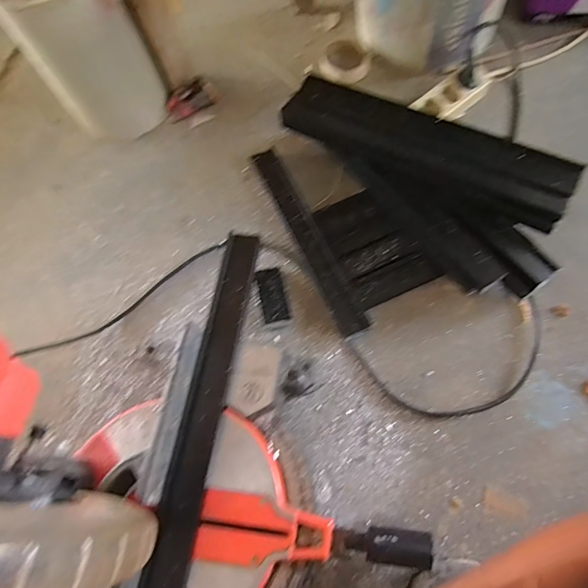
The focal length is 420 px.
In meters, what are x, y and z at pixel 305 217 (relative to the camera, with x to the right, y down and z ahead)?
(0.021, -0.120, 0.685)

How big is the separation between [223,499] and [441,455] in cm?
28.0

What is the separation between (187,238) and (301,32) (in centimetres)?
54.0

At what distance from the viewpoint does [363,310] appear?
60.9 centimetres

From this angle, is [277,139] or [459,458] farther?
[277,139]

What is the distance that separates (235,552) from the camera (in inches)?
17.68

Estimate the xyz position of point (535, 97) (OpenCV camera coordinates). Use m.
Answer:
(0.443, -0.357, 0.759)

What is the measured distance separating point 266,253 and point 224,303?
0.153 meters

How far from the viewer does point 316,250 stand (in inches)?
25.96

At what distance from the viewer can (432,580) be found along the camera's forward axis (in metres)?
0.432

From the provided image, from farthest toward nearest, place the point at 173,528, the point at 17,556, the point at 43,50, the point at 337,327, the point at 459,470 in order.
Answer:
1. the point at 43,50
2. the point at 337,327
3. the point at 459,470
4. the point at 173,528
5. the point at 17,556

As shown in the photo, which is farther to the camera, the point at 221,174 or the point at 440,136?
the point at 221,174

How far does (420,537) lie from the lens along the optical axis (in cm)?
44.5

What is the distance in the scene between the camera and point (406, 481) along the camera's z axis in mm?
518

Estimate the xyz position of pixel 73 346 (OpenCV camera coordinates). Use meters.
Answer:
(-0.326, 0.081, 0.659)

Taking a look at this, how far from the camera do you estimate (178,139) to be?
0.812m

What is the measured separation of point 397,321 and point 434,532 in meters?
0.284

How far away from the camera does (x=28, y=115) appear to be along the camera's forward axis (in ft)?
2.858

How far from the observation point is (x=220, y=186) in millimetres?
760

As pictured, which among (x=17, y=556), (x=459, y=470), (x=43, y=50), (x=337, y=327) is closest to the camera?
(x=17, y=556)

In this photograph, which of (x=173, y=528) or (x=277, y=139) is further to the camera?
(x=277, y=139)

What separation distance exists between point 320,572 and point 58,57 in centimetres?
81.1

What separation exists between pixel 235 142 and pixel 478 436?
62.8 cm
